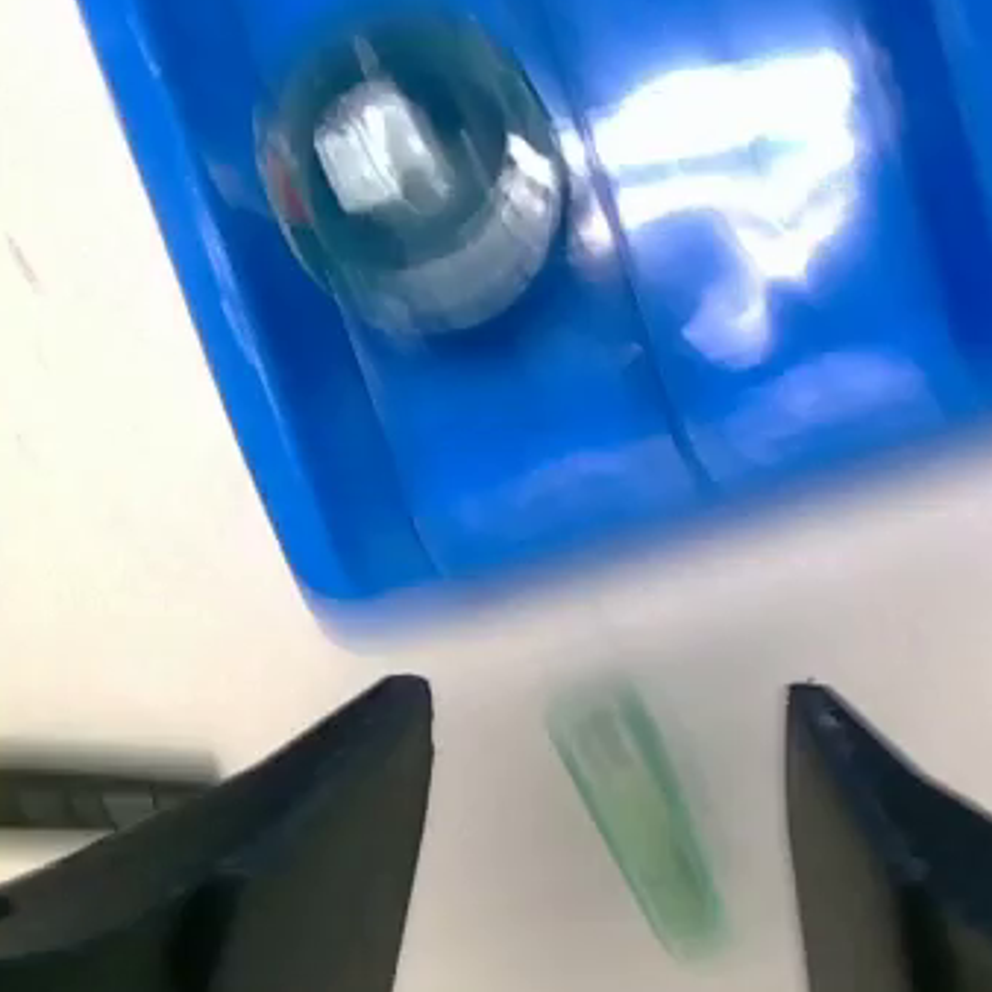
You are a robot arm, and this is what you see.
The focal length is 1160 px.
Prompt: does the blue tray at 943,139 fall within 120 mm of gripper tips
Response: no

